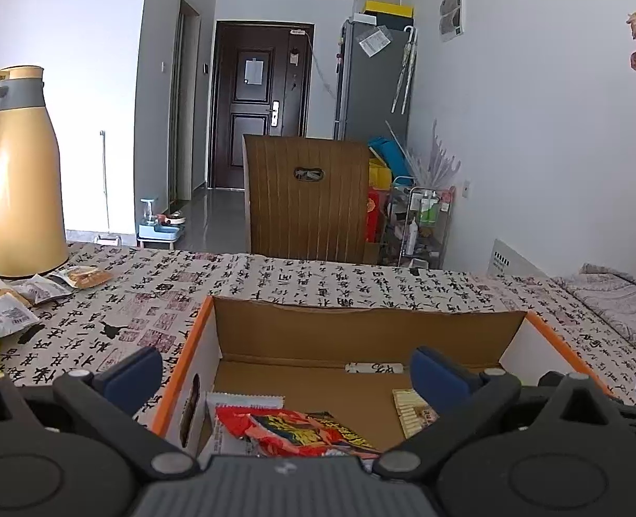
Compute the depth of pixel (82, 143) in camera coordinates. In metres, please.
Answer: Approximately 2.30 m
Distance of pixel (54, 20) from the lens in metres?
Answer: Approximately 1.94 m
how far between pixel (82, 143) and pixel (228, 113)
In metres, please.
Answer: Approximately 2.33 m
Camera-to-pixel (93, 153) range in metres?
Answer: Approximately 2.34 m
